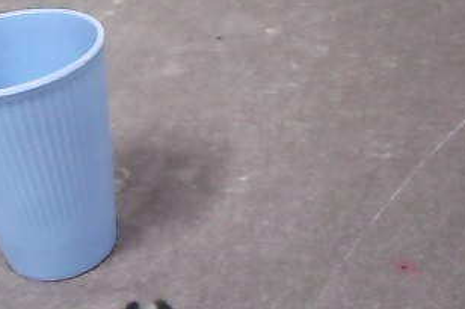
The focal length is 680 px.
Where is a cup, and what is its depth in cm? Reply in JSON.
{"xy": [3, 122], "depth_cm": 24.8}
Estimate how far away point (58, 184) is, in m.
0.276
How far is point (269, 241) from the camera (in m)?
0.318
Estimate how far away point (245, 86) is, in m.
0.441
